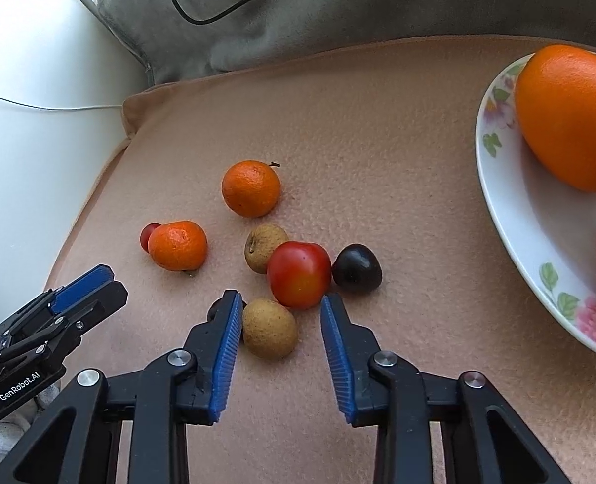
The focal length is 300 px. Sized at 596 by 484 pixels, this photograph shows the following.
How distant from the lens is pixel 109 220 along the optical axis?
29.7 centimetres

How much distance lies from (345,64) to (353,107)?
0.187 feet

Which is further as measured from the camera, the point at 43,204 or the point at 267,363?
the point at 43,204

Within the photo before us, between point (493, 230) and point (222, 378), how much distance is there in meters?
0.130

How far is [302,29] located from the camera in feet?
0.678

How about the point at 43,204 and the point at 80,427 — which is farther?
the point at 43,204

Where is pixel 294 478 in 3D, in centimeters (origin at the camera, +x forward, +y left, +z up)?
(10.8, 0.0, -10.9)

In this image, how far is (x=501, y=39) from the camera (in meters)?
0.148

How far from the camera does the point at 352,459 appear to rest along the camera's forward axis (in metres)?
0.104

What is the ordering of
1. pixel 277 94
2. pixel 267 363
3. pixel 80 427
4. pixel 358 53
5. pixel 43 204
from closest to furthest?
pixel 80 427
pixel 267 363
pixel 358 53
pixel 277 94
pixel 43 204

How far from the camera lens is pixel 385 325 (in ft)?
0.428

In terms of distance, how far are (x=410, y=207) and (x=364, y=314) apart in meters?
0.060

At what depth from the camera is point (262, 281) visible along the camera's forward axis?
17.3 cm

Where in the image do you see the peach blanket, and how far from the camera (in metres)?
(375, 159), 0.174 metres

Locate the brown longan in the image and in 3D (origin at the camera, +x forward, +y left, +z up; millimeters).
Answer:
(269, 328), at (132, 12, -39)

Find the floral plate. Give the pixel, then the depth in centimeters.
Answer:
(518,228), 9.8 centimeters

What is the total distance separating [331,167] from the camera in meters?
0.186

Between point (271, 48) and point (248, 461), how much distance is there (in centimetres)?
31.2

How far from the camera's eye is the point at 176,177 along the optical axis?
0.266 m

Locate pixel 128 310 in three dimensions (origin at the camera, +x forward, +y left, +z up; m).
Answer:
(0.212, 0.134, -0.057)
